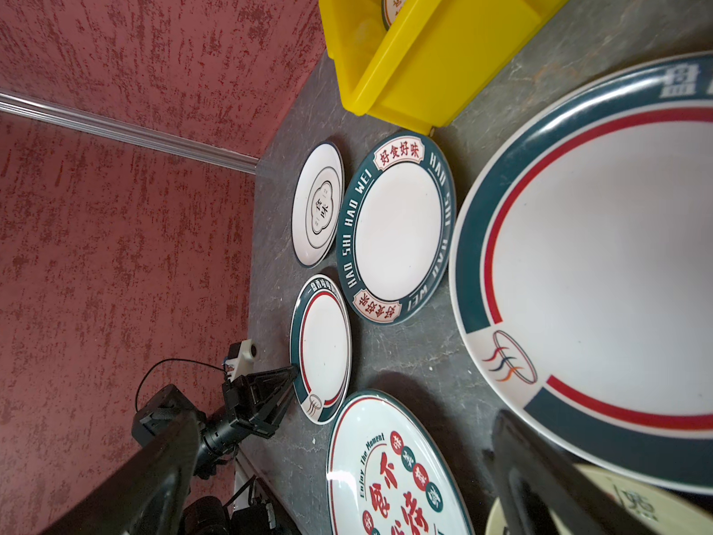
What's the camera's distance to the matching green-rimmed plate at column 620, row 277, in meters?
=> 0.160
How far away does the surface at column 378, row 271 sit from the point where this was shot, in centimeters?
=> 32.9
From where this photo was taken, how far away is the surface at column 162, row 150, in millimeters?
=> 780
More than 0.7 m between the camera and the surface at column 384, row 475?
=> Nope.
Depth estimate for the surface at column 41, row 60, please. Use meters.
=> 0.537
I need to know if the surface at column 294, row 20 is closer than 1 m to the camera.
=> Yep.
